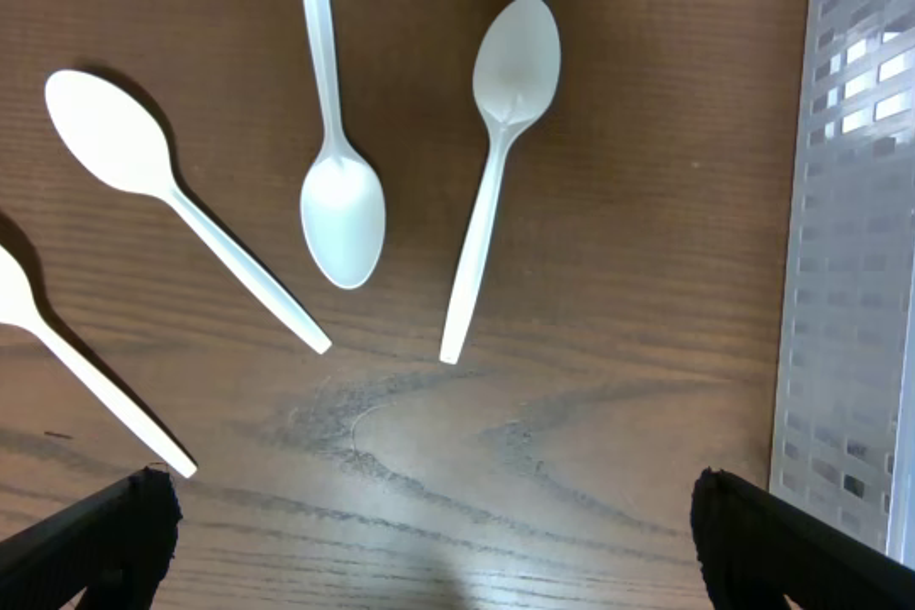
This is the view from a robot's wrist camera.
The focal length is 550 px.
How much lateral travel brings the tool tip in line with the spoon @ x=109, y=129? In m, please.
0.143 meters left
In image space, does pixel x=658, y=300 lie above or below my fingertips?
above
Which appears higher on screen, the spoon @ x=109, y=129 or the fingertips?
the spoon @ x=109, y=129
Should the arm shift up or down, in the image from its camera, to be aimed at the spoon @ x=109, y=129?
up
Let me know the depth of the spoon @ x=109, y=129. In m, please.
0.246 meters
